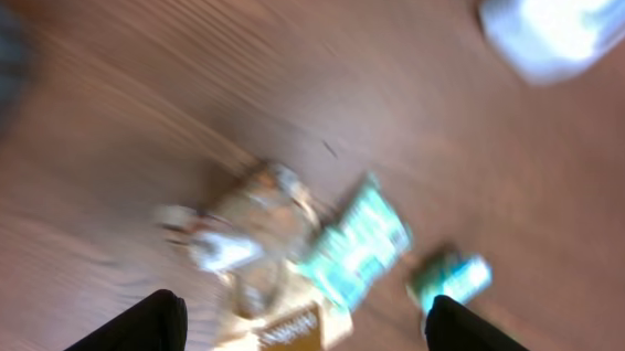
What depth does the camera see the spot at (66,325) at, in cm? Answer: Looks like 35.5 cm.
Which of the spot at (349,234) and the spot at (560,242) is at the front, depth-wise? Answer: Pretty sure it's the spot at (349,234).
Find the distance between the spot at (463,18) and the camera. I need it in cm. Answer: The camera is 37.9 cm from the spot at (463,18).
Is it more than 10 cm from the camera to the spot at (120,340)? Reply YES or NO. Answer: NO
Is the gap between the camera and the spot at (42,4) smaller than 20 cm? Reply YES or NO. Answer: NO
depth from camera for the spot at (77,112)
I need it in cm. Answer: That's 33.2 cm.
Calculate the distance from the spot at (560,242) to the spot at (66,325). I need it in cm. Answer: It comes to 56.0 cm.
